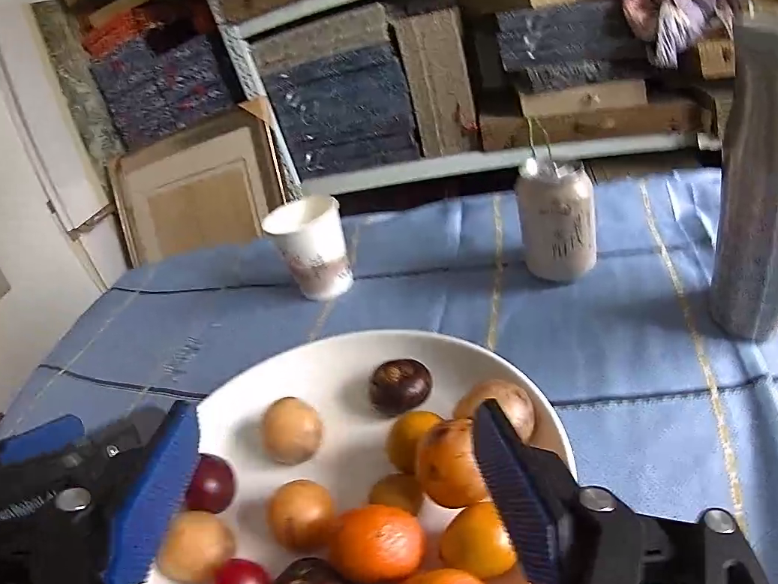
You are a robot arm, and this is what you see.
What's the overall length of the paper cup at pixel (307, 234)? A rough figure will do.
approx. 10 centimeters

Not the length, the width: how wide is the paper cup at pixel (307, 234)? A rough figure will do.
approx. 6 centimeters

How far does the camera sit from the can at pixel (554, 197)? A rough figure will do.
approx. 31 centimeters

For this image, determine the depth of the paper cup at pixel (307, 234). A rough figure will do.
approx. 41 centimeters

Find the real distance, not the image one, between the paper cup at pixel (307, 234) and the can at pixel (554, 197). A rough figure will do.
approx. 21 centimeters

